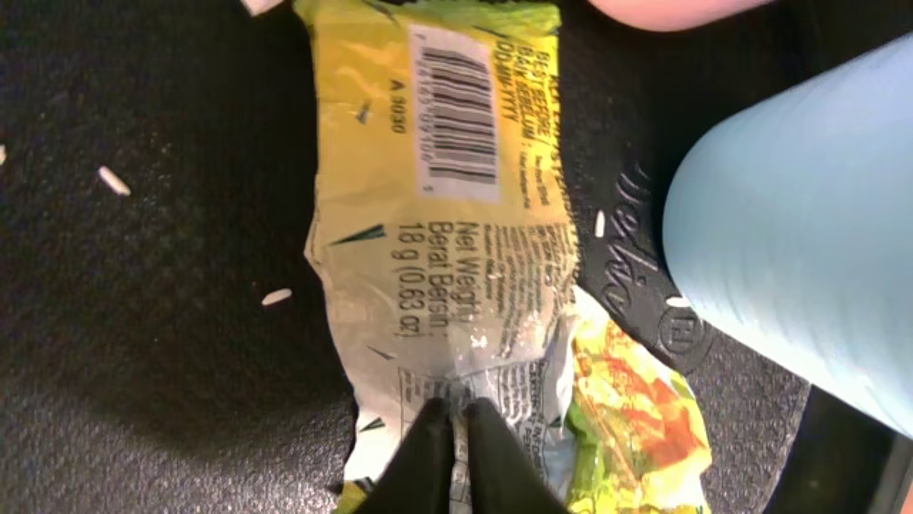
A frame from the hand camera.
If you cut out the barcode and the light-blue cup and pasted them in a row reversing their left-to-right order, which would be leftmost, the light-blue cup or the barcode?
the light-blue cup

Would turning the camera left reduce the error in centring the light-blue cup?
no

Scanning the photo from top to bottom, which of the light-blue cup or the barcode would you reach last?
the light-blue cup

